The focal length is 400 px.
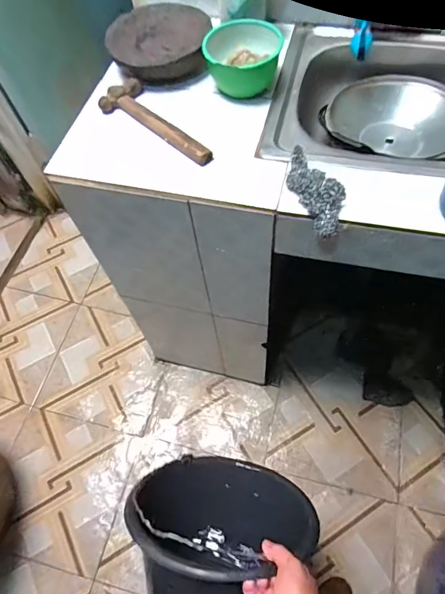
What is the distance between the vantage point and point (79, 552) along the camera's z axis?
1.19 meters

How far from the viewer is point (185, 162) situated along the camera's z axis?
0.67 m

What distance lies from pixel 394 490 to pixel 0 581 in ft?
3.79

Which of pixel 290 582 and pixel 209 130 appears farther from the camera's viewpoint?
pixel 209 130

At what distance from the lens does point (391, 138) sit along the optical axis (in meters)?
0.79

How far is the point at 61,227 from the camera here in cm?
172.2

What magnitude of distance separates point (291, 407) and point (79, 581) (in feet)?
2.65

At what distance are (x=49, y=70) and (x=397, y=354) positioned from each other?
161.9 cm

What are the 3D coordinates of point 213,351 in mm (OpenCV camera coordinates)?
(-29, 168, 1258)

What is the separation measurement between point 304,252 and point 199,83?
1.252 feet

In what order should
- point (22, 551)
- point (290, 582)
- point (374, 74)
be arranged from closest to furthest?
point (290, 582) → point (374, 74) → point (22, 551)

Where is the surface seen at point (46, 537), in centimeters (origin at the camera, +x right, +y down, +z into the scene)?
(-51.9, 71.0, 119.3)

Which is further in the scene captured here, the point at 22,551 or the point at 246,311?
the point at 22,551

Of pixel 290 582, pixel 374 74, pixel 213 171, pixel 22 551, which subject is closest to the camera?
pixel 290 582

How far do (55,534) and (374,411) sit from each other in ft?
3.44

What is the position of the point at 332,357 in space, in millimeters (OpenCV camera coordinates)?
(390, 214, 1432)

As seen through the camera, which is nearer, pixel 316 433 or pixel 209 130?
pixel 209 130

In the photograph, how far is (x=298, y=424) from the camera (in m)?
1.34

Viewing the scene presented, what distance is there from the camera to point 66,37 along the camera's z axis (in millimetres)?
1539

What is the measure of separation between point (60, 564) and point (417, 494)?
1.06m

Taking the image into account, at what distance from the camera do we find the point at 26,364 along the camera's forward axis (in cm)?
146.6

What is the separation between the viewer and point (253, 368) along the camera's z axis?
125.4 centimetres

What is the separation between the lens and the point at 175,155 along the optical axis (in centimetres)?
67.8
